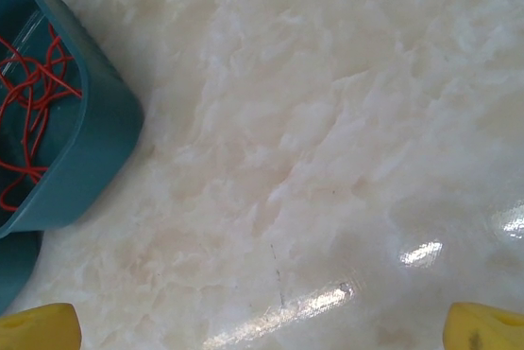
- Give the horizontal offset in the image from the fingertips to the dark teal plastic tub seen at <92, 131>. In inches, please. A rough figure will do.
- 4 inches left
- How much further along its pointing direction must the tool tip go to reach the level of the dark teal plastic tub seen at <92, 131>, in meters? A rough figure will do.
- 0.17 meters
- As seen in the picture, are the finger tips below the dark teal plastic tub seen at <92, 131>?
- yes
